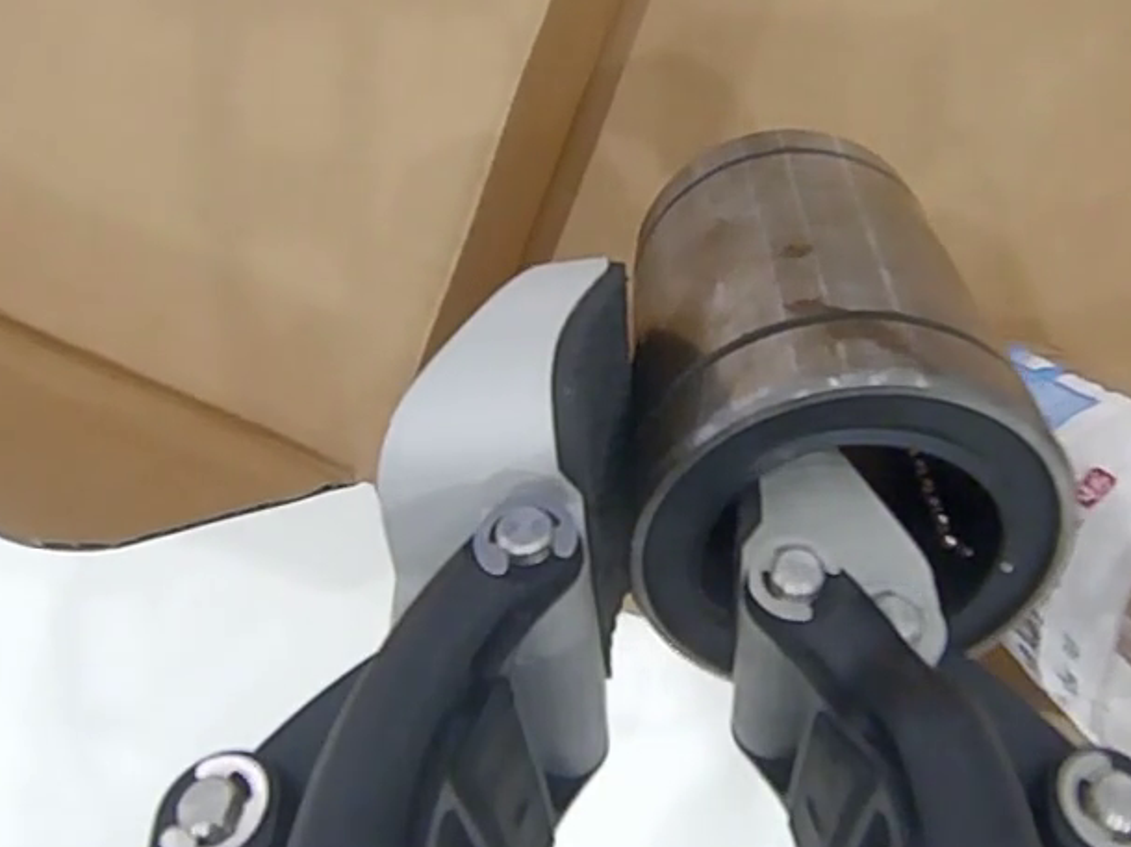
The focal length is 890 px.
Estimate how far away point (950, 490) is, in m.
0.12
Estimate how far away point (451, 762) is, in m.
0.08
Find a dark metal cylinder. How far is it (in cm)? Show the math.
Position in the image: (805, 328)
Opposite edges: (630, 410), (1020, 378)
Apparent size = sqrt((1020 - 630)**2 + (410 - 378)**2) = 391 px
Real size ~ 5.0 cm
Depth = focal length * real size / apparent size = 890 * 5.0 / 391 = 11.4 cm
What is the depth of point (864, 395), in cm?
10.1
